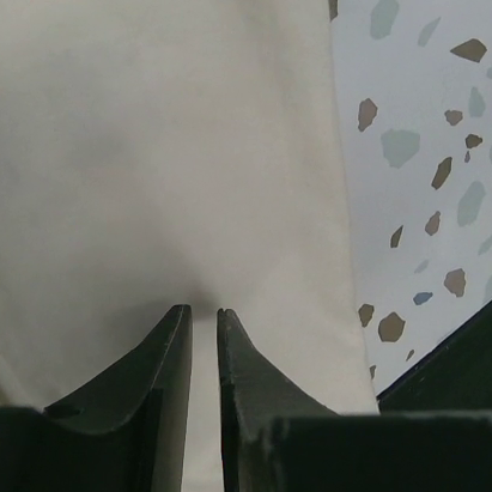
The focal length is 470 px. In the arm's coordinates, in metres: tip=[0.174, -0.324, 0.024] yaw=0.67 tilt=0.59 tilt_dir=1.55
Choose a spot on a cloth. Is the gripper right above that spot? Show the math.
Cloth: pixel (90, 141)
Spot straight below the gripper: (189, 296)
Error right in the picture ≈ -0.028 m
Error up in the picture ≈ 0.054 m
Picture right, in the arm's axes = (cos(yaw), sin(yaw)) = (cos(0.67), sin(0.67)) = (0.784, 0.621)
Picture up, in the arm's axes = (-sin(yaw), cos(yaw)) = (-0.621, 0.784)
Move = error right × picture right + error up × picture up = -0.028 × (0.784, 0.621) + 0.054 × (-0.621, 0.784) = (-0.055, 0.025) m
Target = tip + move = (0.174, -0.324) + (-0.055, 0.025) = (0.119, -0.299) m
Length of the move = √((-0.055)² + 0.025²) = 0.060 m
Lined up (within 0.02 m)? 0.060 ≥ 0.02, so no
